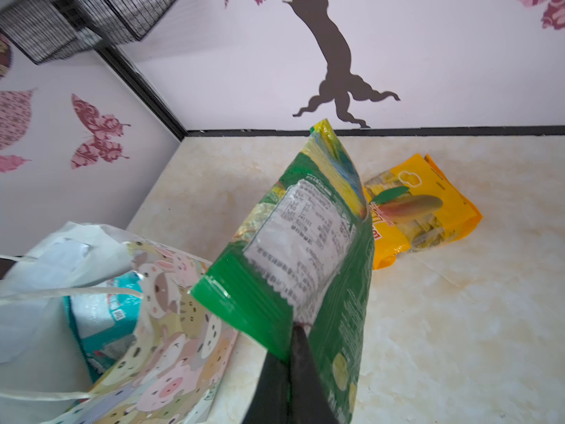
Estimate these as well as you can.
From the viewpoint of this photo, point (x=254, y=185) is 58.3cm away.
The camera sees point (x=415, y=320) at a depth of 33.5cm.
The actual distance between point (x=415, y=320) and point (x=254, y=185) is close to 40.9cm.
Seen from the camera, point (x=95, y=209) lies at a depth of 68.1cm.
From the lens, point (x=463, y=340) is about 30.6cm away.
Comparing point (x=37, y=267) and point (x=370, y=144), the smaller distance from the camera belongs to point (x=37, y=267).
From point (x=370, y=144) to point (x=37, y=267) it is 57.1cm.
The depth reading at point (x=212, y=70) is 59.5cm.
